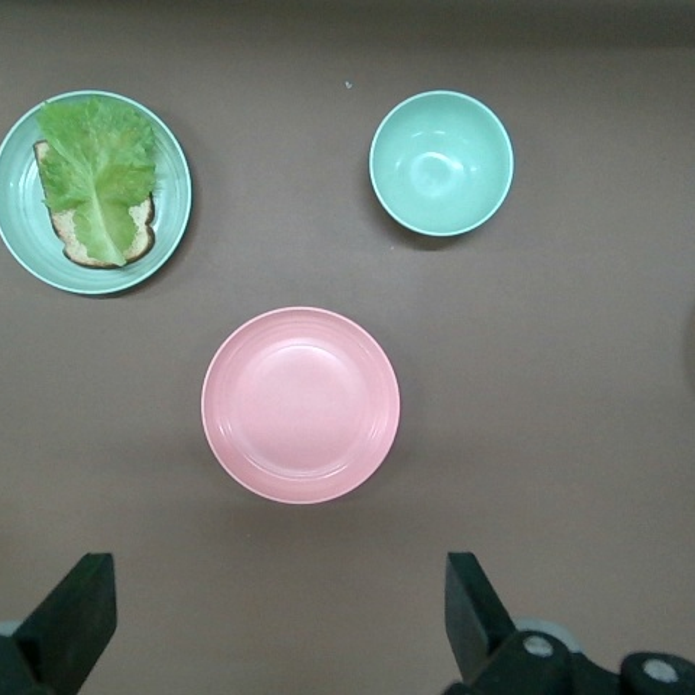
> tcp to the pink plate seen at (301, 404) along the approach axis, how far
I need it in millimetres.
416 mm
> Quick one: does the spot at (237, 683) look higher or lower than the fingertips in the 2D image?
Lower
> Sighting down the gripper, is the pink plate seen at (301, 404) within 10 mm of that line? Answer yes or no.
No
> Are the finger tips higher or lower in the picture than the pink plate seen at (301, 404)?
Lower
